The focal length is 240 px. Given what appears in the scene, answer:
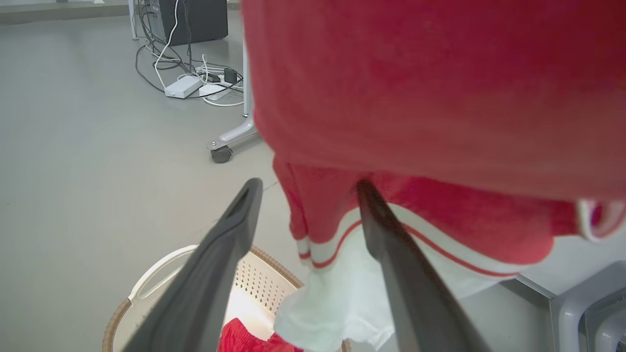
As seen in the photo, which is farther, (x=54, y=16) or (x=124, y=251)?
(x=54, y=16)

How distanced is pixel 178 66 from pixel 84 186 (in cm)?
92.6

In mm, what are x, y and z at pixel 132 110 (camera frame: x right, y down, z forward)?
(-714, -254, 935)

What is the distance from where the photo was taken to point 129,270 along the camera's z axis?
0.494m

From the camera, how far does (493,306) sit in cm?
55.6

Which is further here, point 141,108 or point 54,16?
point 54,16

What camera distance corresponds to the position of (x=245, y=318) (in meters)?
0.451

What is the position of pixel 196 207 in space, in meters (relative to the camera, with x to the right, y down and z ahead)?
(-0.308, 0.088, 0.640)

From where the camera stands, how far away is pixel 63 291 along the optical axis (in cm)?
44.0

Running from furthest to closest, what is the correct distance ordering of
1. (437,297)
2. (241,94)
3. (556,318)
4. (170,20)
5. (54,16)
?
(54,16), (170,20), (241,94), (556,318), (437,297)

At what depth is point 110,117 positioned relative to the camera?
0.884m

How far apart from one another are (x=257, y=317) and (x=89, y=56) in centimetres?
168.7

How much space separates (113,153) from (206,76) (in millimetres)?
639

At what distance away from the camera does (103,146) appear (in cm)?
76.3

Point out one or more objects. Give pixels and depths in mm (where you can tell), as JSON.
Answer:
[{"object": "shorts", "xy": [244, 338], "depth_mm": 387}, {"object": "hanging jersey", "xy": [430, 88]}]

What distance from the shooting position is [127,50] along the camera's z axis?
142.0 cm

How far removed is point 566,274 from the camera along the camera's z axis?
475mm

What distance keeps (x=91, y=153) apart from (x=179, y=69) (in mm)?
743
